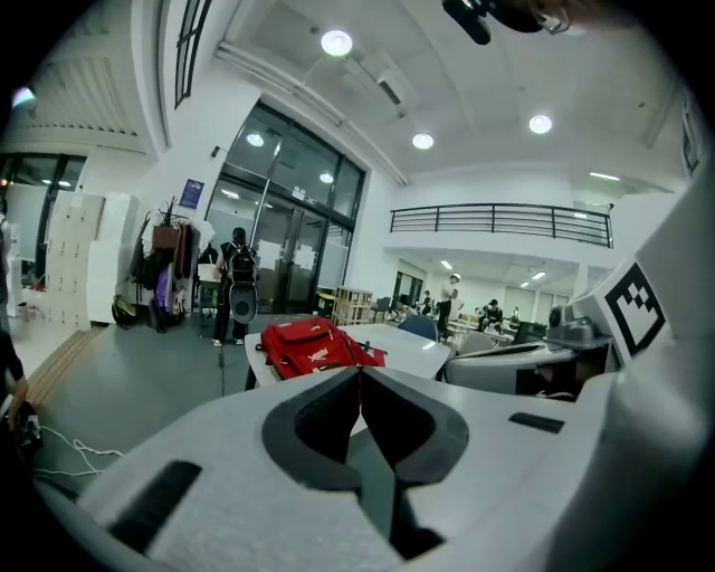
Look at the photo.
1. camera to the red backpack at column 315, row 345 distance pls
59.4 cm or so.
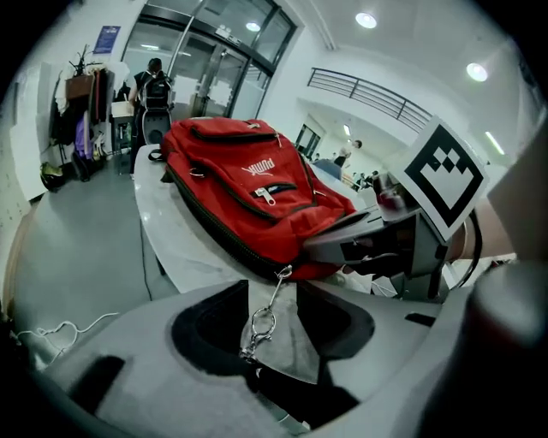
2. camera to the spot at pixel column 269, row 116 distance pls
324.3 cm or so.
